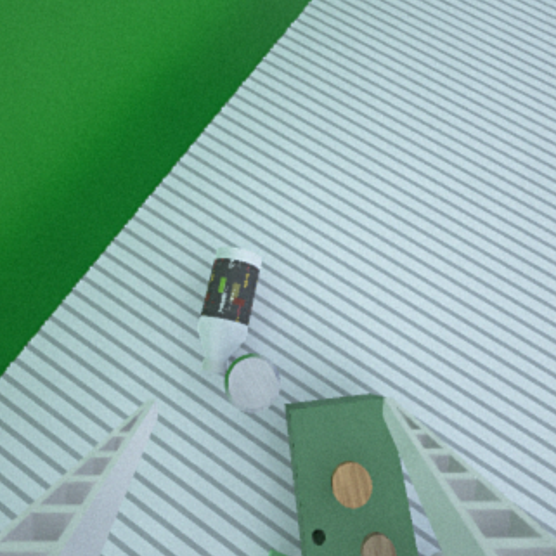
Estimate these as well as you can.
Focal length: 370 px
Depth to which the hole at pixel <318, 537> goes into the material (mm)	28 mm
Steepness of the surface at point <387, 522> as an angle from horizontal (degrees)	0 degrees
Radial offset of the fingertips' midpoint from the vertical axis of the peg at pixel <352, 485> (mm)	135 mm
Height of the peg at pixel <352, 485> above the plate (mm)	9 mm
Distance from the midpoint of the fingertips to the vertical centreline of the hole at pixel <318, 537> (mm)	157 mm
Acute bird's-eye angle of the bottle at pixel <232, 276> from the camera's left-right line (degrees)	80 degrees
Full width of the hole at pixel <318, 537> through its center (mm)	14 mm
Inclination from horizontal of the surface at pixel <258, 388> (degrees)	0 degrees
